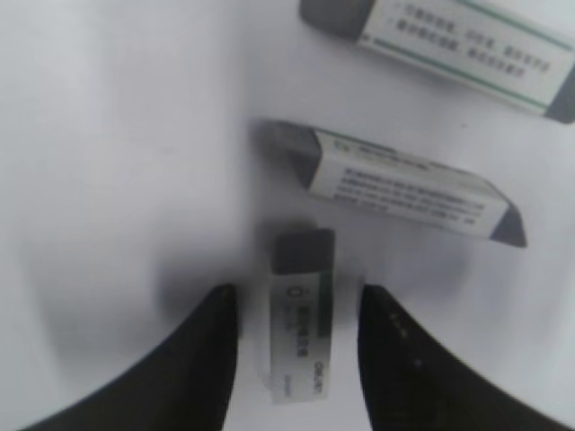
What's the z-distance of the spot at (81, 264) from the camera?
About 4.2 inches
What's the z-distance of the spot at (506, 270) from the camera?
About 5.0 inches
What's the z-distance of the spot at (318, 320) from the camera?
About 4.5 inches
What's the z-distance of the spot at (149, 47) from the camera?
About 3.4 inches
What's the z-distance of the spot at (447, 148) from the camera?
About 4.2 inches
